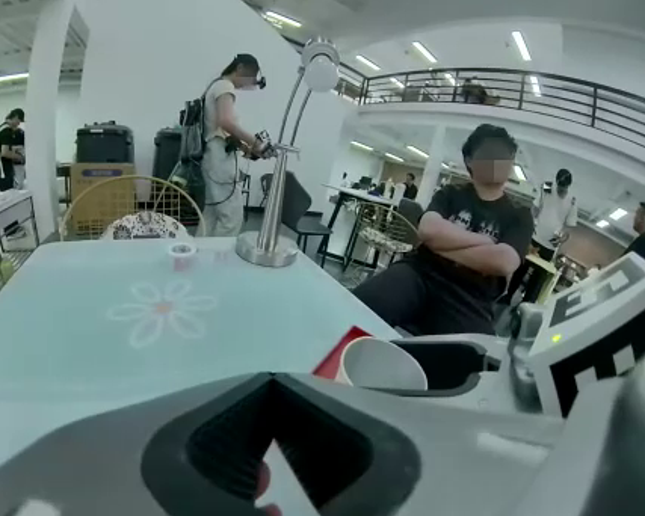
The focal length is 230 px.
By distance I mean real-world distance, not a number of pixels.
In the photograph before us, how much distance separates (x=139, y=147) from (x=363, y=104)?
179.85 inches

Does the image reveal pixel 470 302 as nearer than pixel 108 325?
No

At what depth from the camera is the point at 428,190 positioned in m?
4.261

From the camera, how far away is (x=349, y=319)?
377mm

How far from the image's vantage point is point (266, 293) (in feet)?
1.231

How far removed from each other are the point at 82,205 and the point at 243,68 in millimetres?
1769

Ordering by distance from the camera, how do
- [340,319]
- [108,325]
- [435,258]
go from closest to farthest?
1. [108,325]
2. [340,319]
3. [435,258]

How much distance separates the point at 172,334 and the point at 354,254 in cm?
221.9

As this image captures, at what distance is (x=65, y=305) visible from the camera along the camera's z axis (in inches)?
7.32

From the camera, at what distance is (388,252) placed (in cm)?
158.1

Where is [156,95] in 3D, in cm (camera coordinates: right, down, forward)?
(-176.7, -189.4, 181.1)

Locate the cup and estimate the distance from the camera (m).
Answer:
(385, 365), 0.197 m

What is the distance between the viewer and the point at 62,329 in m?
0.158

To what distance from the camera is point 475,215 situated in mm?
828

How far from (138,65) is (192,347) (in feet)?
10.442

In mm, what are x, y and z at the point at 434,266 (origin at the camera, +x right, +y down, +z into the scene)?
(425, 30, 860)

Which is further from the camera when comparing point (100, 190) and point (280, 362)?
point (100, 190)

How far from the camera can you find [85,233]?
1.354 meters
